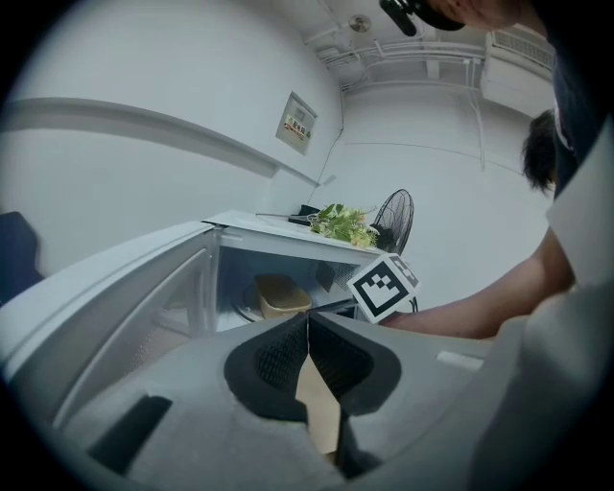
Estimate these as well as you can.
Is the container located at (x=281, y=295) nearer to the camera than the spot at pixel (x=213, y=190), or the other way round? the container located at (x=281, y=295)
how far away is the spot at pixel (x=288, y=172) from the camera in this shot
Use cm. 145.4cm
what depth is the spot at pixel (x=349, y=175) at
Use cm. 169.6cm
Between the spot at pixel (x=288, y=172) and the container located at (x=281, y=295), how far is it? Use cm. 143.6cm
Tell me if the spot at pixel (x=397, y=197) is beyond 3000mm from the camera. no
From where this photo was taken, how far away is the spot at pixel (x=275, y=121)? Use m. 1.068m
